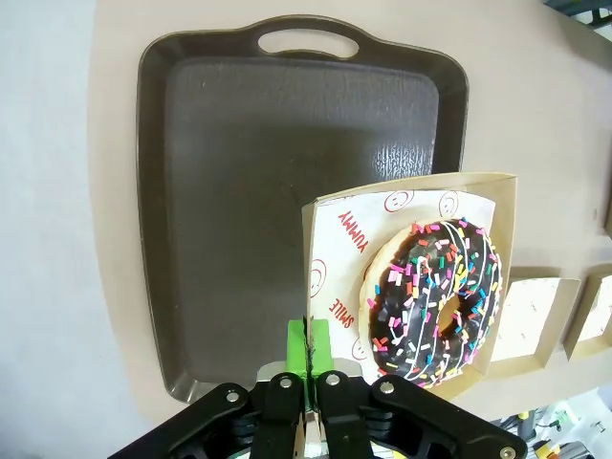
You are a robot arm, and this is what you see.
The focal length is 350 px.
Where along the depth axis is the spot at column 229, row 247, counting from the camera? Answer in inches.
about 12.8 in
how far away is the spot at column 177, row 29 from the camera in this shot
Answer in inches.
about 10.3 in
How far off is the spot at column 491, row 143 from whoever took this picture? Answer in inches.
about 12.2 in
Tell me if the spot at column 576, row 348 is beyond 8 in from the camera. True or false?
true
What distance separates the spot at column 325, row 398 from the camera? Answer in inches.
about 3.7 in
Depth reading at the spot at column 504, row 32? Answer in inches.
about 10.7 in
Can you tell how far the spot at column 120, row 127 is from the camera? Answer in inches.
about 11.2 in
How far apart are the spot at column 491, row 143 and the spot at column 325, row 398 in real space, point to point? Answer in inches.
about 12.4 in
